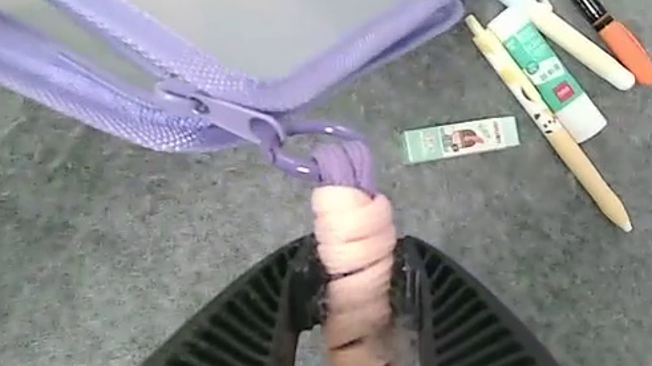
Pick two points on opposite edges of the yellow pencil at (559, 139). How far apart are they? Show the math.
Physical size: about 14.0 cm
Endpoints: (468, 18), (629, 230)
Size in pixels = sqrt((629 - 468)^2 + (230 - 18)^2) = 266 px
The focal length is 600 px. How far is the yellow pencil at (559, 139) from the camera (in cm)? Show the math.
Distance = focal length * physical size / size in pixels = 600 * 14.0 / 266 = 31.6 cm
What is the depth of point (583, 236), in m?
0.313
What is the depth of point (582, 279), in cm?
31.0
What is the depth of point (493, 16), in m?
0.321
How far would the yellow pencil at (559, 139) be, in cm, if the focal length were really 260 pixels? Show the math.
Distance = focal length * physical size / size in pixels = 260 * 14.0 / 266 = 13.7 cm
